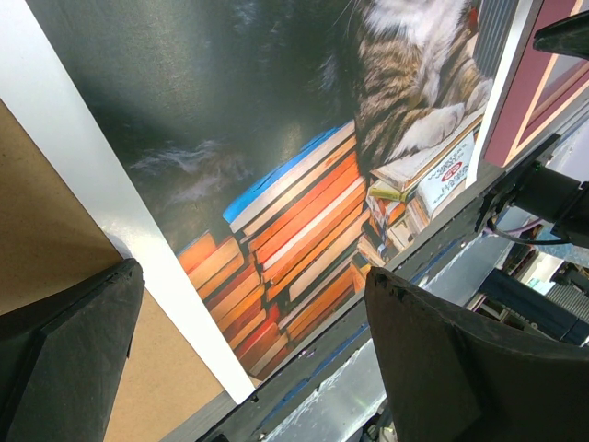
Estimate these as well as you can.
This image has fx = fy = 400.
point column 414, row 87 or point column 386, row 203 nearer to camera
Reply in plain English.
The closer one is point column 414, row 87.
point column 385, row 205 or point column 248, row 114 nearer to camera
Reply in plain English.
The closer one is point column 248, row 114.
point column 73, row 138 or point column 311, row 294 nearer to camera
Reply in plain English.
The closer one is point column 73, row 138.
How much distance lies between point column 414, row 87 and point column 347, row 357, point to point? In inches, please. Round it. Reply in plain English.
Looks like 12 in.
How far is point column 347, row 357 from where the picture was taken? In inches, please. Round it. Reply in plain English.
Close to 18 in.
